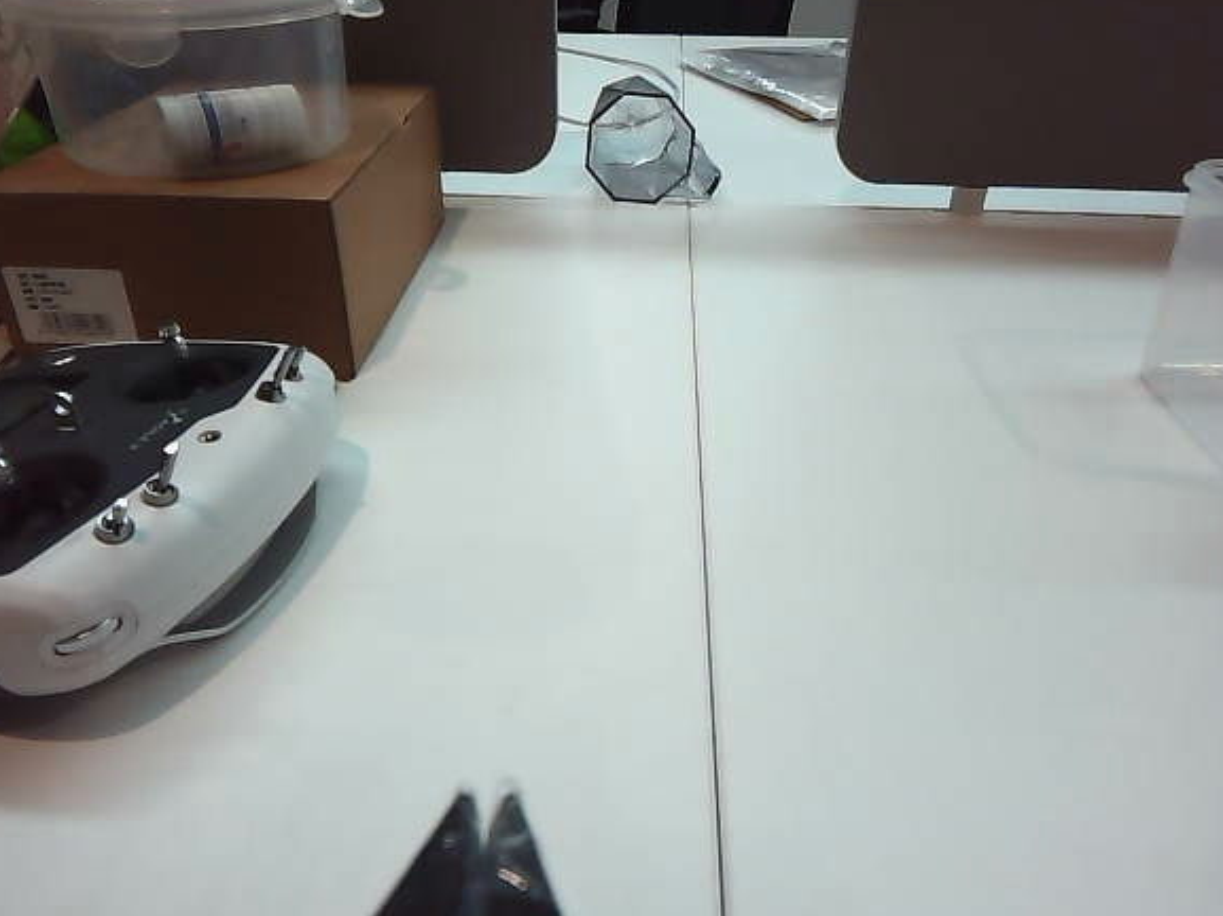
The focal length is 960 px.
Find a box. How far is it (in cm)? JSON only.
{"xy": [302, 255], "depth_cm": 43.8}
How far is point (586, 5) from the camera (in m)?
2.57
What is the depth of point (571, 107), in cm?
91.8
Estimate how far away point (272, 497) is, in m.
0.32
